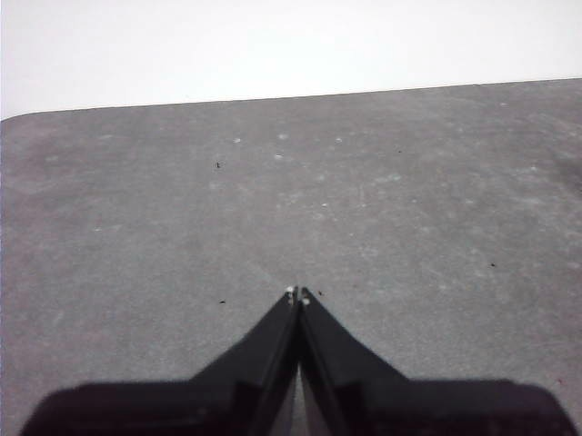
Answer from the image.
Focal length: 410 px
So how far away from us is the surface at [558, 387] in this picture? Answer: 245 mm
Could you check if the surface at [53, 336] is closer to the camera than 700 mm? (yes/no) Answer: yes
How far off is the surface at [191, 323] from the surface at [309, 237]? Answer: 135 mm
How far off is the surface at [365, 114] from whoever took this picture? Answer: 671 mm
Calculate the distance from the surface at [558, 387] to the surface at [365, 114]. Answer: 506 mm
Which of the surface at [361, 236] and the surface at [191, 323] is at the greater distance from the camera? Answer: the surface at [361, 236]
